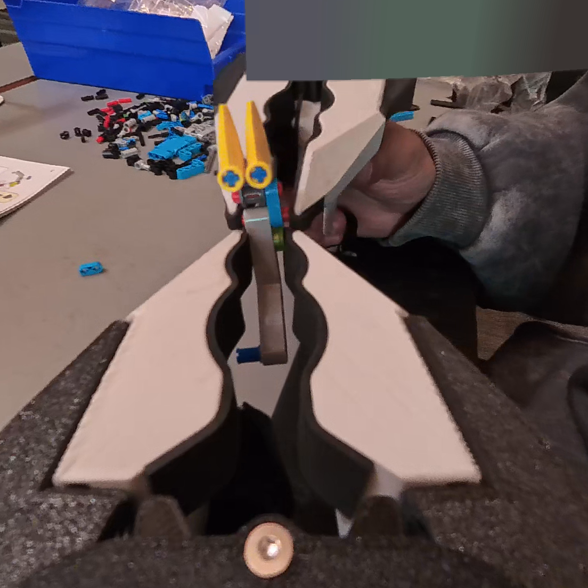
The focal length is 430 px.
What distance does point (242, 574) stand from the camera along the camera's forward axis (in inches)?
2.01

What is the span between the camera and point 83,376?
7.9 cm

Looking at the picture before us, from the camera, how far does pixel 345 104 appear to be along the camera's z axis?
0.165m

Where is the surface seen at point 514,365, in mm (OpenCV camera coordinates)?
(157, 49, 319)

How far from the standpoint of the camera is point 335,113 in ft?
0.529

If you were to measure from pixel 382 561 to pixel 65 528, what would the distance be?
41 millimetres

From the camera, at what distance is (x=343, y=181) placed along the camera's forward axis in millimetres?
148

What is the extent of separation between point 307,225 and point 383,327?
56 millimetres

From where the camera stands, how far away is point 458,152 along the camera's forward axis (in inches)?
11.00

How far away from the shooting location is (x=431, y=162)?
0.868ft

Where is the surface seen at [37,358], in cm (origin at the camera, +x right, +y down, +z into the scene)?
(-14.9, 3.6, 24.3)

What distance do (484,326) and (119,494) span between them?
1.072ft

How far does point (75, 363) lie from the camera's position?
8.2 centimetres

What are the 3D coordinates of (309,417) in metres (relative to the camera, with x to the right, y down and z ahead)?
(0.002, 0.020, 0.074)

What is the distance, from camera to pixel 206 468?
0.071 metres
